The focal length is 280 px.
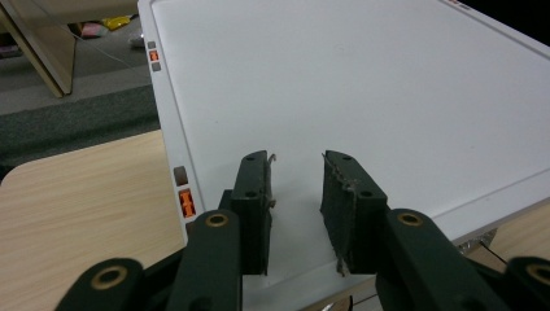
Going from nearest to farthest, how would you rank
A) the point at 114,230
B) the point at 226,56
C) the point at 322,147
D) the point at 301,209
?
the point at 301,209 → the point at 322,147 → the point at 226,56 → the point at 114,230

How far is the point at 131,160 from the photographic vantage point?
337 millimetres

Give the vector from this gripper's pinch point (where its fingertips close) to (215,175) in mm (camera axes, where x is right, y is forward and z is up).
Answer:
(-34, 4, -1)

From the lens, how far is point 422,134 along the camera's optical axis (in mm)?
134

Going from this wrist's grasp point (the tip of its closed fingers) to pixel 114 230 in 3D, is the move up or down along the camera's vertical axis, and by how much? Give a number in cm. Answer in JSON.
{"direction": "down", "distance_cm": 6.7}

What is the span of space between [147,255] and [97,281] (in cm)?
24.1

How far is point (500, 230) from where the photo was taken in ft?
0.964

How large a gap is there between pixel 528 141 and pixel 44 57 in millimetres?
1641

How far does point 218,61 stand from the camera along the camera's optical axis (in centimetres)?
17.2

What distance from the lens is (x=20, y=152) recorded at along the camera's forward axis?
1.137 m

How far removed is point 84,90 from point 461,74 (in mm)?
1653

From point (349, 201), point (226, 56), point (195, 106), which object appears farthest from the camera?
point (226, 56)

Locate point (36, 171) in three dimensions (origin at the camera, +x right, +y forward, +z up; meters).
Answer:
(-0.276, 0.324, -0.018)

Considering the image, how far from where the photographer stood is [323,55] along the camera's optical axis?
0.177 meters

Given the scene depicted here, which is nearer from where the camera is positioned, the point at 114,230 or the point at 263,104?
the point at 263,104

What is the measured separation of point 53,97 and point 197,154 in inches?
64.48

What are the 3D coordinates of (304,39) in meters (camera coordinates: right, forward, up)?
(0.020, 0.189, 0.079)

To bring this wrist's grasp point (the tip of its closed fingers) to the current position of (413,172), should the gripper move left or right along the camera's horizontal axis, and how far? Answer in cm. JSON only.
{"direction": "right", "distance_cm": 4.9}

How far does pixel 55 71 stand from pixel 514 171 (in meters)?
1.671

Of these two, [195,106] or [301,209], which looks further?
[195,106]

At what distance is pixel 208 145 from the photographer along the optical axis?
0.128 meters

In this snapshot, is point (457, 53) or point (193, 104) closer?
point (193, 104)

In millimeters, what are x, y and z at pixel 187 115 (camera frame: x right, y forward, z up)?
(-43, 140, 20)

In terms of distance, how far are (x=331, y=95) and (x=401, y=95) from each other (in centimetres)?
3.8

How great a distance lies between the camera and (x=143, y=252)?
0.874 ft

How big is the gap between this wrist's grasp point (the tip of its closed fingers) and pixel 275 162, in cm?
1.1

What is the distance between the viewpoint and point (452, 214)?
104 millimetres
